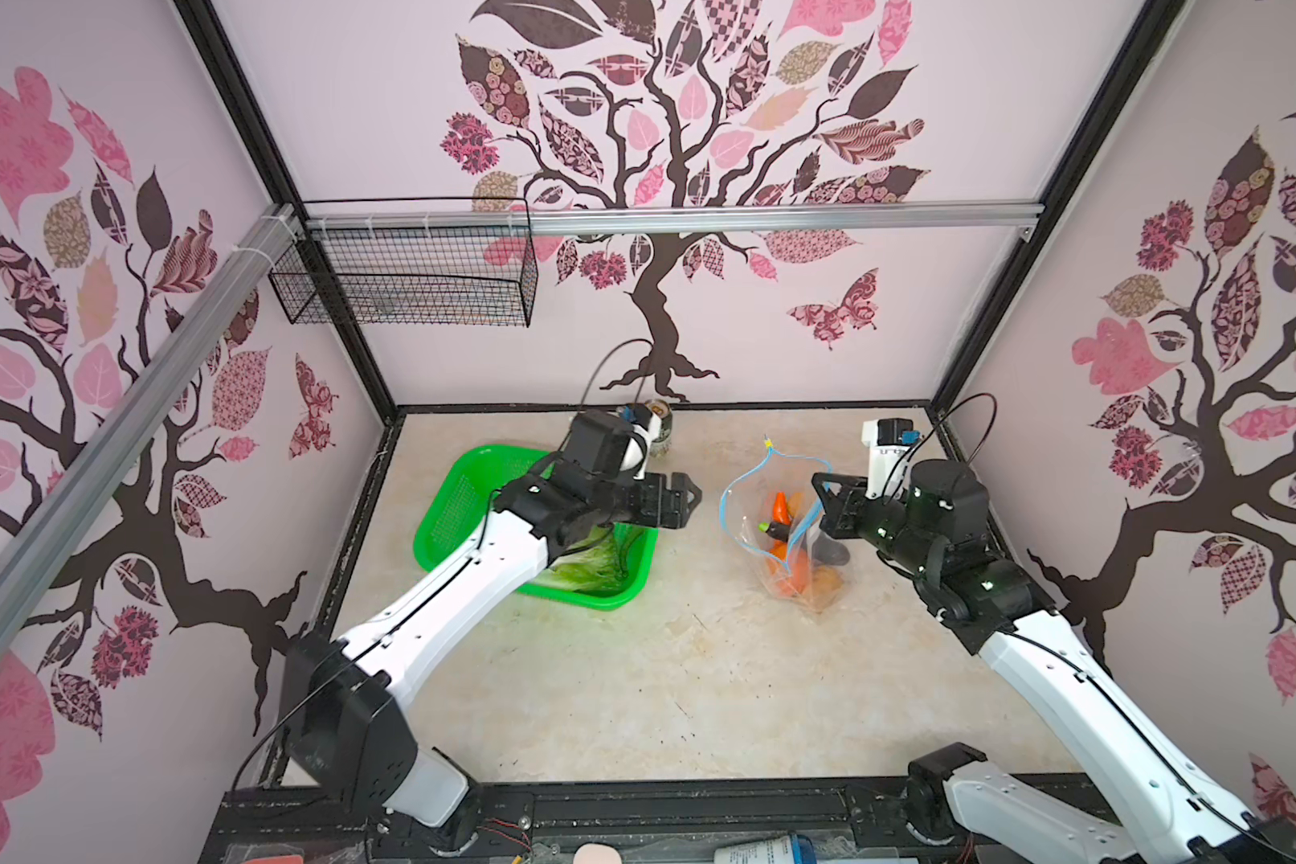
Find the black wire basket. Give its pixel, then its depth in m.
(343, 264), 0.965 m
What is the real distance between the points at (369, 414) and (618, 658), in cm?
74.9
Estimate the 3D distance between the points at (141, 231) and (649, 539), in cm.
74.6
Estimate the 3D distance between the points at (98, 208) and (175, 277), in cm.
10.9
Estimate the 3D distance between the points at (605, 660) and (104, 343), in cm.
73.0
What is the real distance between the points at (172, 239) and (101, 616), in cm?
43.9
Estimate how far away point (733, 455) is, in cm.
116.2
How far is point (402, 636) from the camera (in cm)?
45.0
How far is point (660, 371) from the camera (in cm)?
123.3
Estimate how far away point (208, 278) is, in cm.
76.4
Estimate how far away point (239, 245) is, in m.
0.815
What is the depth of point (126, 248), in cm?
64.2
